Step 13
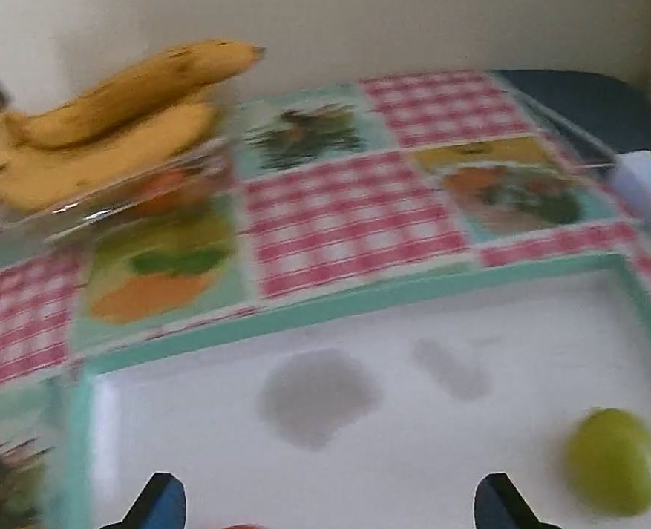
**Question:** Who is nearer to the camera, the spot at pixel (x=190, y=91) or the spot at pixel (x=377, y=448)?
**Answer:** the spot at pixel (x=377, y=448)

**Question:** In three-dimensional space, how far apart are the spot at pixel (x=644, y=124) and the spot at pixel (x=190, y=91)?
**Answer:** 17 inches

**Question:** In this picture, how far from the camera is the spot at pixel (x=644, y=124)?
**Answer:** 15 inches

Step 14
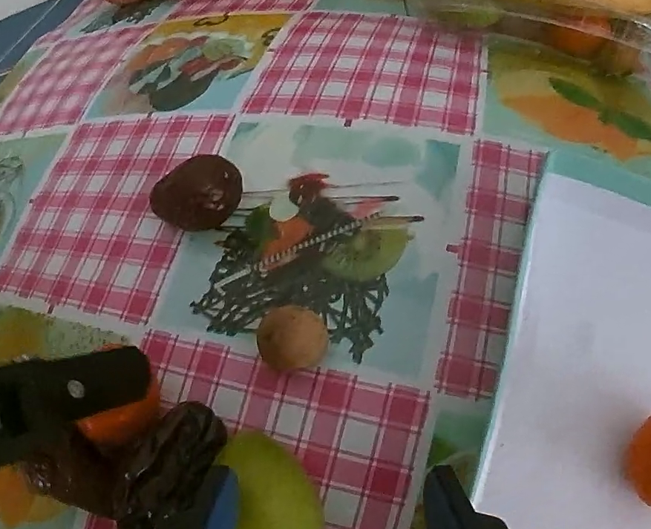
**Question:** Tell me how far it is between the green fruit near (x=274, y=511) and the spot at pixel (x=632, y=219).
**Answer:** 7 inches

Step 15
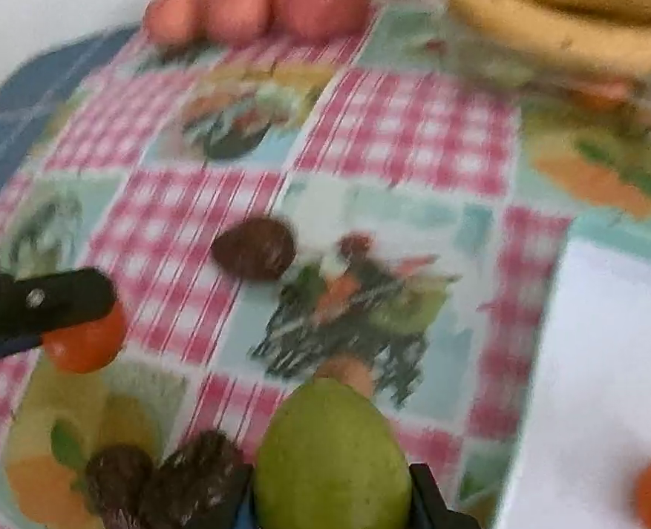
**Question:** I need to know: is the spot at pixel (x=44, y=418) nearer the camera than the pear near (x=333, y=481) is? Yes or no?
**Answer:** no

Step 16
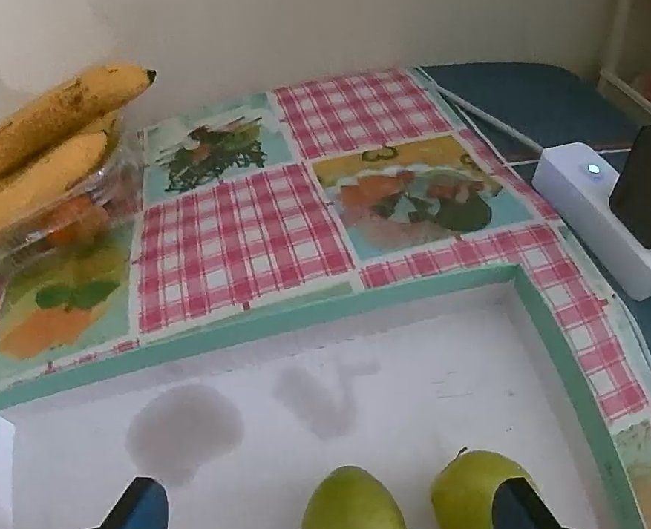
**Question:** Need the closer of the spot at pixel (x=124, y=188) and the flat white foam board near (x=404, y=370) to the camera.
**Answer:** the flat white foam board near (x=404, y=370)

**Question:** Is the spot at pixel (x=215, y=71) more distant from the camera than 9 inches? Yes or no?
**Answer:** yes

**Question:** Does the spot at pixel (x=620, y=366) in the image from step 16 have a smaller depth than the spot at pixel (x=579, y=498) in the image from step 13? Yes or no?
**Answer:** no

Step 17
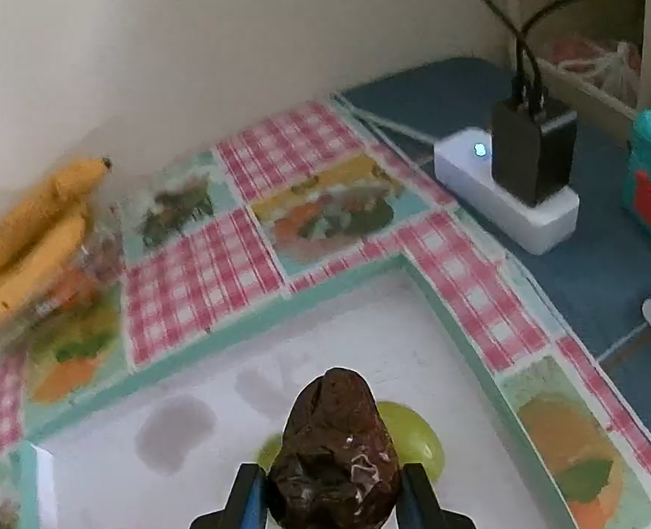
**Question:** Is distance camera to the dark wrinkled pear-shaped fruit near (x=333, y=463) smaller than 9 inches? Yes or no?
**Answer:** yes

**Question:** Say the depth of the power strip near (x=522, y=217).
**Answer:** 11 inches

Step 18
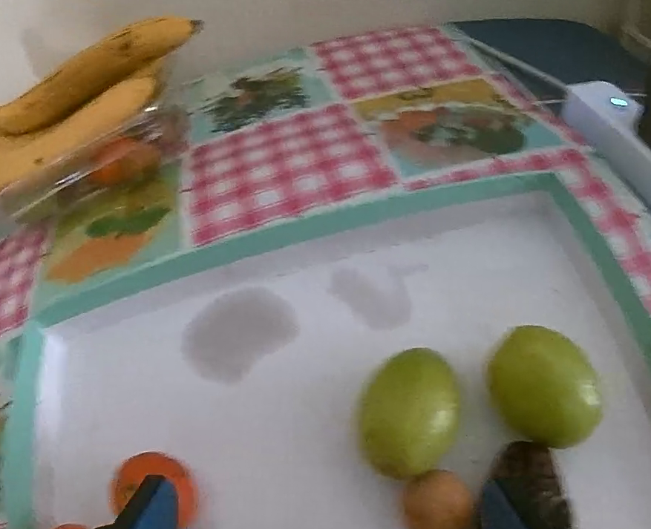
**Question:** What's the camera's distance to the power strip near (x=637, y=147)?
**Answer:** 9 inches

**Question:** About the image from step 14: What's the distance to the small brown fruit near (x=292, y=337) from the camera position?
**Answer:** 6 inches

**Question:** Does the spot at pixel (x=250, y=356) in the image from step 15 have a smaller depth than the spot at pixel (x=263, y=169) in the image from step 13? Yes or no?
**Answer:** yes

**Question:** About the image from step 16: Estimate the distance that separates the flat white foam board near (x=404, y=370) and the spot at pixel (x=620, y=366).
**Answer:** 5 inches

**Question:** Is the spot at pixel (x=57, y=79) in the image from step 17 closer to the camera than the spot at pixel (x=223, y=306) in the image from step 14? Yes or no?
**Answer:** no

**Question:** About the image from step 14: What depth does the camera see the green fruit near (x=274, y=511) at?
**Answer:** 5 inches

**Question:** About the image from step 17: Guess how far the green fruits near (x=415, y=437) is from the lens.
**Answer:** 8 inches

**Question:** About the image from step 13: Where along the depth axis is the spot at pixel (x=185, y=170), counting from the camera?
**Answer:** 11 inches

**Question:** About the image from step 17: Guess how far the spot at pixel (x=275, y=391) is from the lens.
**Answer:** 10 inches

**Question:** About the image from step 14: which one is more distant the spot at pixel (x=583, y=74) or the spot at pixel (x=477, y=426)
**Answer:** the spot at pixel (x=583, y=74)

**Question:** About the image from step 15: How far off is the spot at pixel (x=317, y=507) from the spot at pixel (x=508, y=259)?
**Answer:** 7 inches

